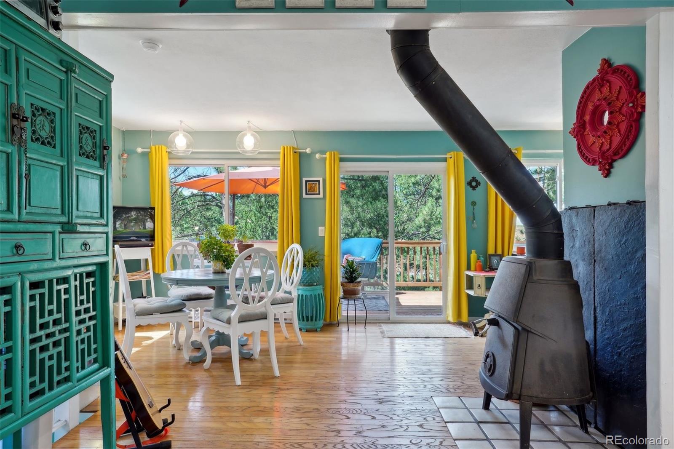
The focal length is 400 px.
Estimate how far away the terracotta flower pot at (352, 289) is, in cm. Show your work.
Edges: (340, 285), (361, 285)
Actual size ≈ 24.9 cm
Apparent size = 361 − 340 = 21 px
Distance = focal length × actual size ÷ apparent size = 400 × 24.9 ÷ 21 = 474.3 cm
